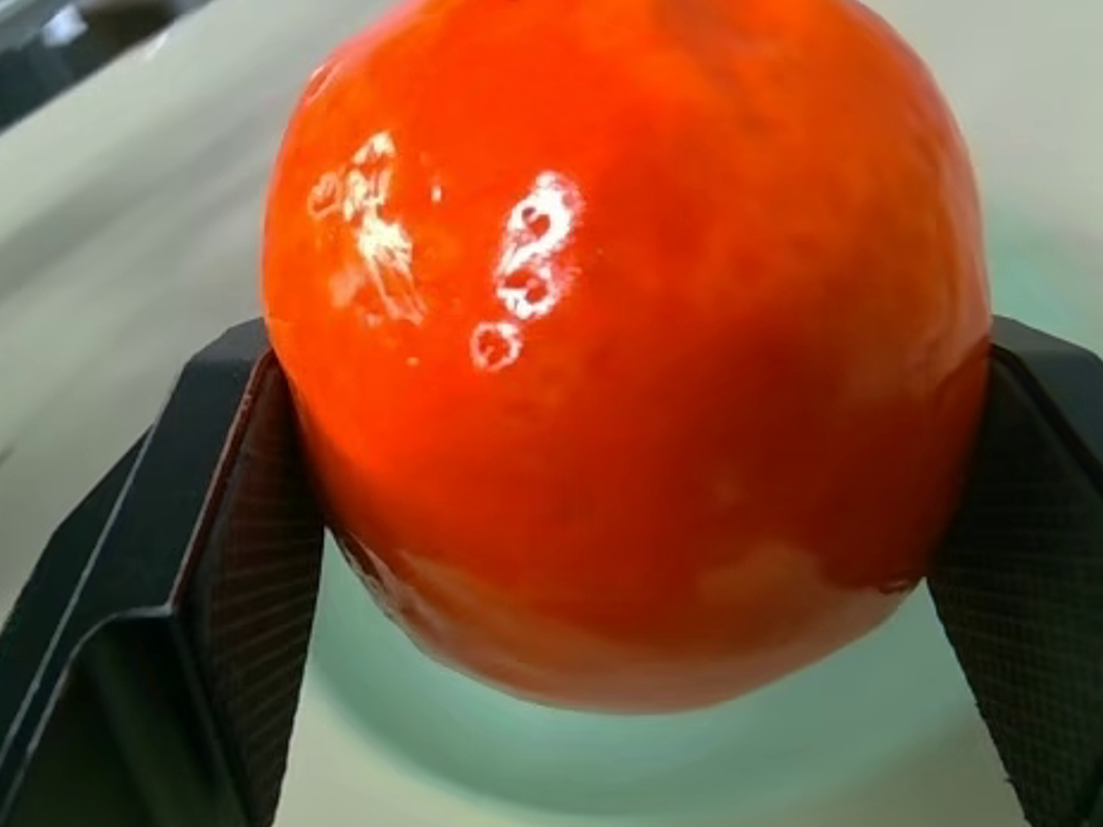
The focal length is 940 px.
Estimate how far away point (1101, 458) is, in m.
0.063
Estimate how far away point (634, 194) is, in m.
0.060
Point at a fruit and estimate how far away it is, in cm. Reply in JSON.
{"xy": [625, 270], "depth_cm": 6.0}
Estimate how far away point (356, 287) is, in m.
0.068
